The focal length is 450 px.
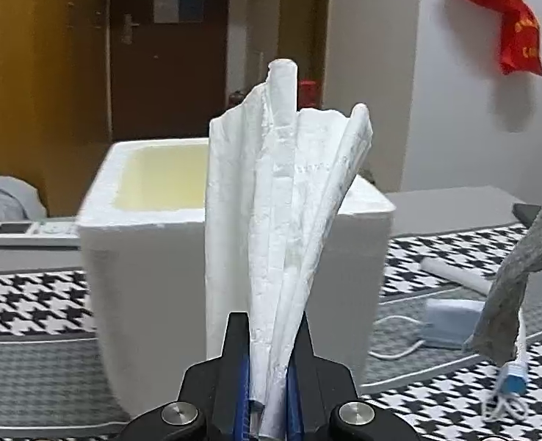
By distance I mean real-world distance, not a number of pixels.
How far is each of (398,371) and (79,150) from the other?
2200 millimetres

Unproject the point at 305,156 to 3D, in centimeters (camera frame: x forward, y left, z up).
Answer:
(13.5, -1.0, 1.9)

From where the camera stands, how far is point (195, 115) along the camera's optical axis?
3.988 metres

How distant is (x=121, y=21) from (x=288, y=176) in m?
3.955

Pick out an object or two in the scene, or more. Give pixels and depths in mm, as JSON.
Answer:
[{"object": "folded white tissue", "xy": [288, 234], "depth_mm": 119}]

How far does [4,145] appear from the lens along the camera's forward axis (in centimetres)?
131.6

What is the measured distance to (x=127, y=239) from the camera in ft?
0.725

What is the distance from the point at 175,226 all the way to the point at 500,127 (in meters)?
1.793

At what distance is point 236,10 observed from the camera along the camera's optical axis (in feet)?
12.109

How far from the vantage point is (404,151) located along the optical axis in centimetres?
161.2

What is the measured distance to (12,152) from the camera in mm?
1335

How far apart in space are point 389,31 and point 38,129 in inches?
52.32

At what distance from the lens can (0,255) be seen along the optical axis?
491 mm

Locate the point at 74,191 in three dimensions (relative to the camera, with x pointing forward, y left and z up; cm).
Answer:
(198.8, 92.4, 13.2)

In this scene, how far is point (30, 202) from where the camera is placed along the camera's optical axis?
132.8cm

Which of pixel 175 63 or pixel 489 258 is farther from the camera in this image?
pixel 175 63

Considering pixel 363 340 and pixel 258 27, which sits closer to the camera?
pixel 363 340

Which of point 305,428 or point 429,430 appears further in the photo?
point 429,430
